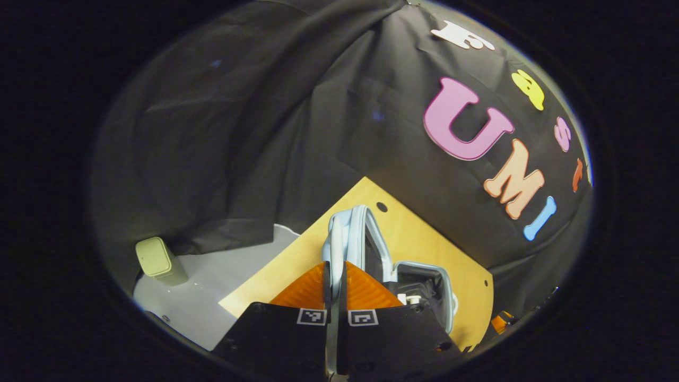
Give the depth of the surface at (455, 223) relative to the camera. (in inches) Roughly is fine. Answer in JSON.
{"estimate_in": 25}
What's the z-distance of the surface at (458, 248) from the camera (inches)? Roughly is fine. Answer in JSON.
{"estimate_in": 27}
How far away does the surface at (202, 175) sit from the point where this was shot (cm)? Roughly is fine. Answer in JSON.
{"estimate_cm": 42}
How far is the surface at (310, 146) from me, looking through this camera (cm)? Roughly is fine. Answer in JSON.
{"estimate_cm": 73}
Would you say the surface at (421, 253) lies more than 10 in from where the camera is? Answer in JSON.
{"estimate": true}
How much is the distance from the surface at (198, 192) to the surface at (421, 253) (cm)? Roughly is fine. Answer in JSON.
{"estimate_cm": 85}
